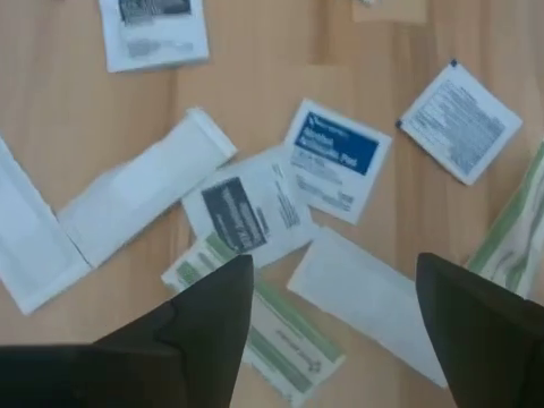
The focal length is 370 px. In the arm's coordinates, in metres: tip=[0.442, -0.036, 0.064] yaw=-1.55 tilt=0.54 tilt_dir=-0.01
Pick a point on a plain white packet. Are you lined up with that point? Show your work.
Plain white packet: at (0, 205)
Spot straight below the gripper: (322, 270)
Offset right in the image ≈ -0.156 m
Offset up in the image ≈ 0.030 m
Image right, in the arm's axes = (cos(yaw), sin(yaw)) = (cos(-1.55), sin(-1.55)) = (0.021, -1.000)
Image up, in the arm's axes = (-sin(yaw), cos(yaw)) = (1.000, 0.021)
Move = offset right × image right + offset up × image up = -0.156 × (0.021, -1.000) + 0.030 × (1.000, 0.021) = (0.027, 0.157) m
Target = tip + move = (0.442, -0.036) + (0.027, 0.157) = (0.469, 0.121) m
Length of the move = √(0.027² + 0.157²) = 0.159 m
Lined up (within 0.02 m)? 0.159 ≥ 0.02, so no
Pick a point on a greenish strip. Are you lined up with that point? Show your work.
Greenish strip: at (277, 304)
Spot straight below the gripper: (322, 270)
Offset right in the image ≈ -0.021 m
Offset up in the image ≈ -0.016 m
Image right, in the arm's axes = (cos(yaw), sin(yaw)) = (cos(-1.55), sin(-1.55)) = (0.021, -1.000)
Image up, in the arm's axes = (-sin(yaw), cos(yaw)) = (1.000, 0.021)
Move = offset right × image right + offset up × image up = -0.021 × (0.021, -1.000) + (-0.016) × (1.000, 0.021) = (-0.016, 0.021) m
Target = tip + move = (0.442, -0.036) + (-0.016, 0.021) = (0.426, -0.015) m
Length of the move = √((-0.016)² + 0.021²) = 0.026 m
Lined up (within 0.02 m)? 0.026 ≥ 0.02, so no
